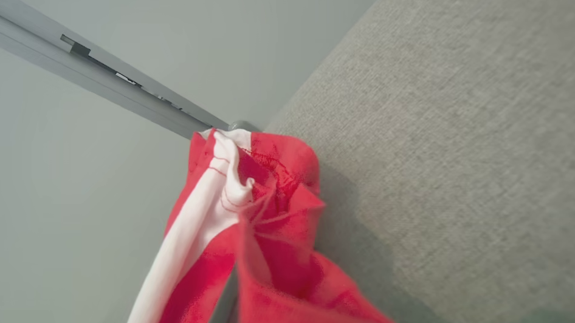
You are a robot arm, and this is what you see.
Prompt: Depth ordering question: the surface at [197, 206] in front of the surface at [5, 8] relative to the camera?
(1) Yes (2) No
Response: (1)

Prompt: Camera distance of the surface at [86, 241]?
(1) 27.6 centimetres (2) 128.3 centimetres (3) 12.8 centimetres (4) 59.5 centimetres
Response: (4)

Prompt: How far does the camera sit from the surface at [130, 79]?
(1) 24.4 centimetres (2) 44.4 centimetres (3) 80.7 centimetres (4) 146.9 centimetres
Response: (2)

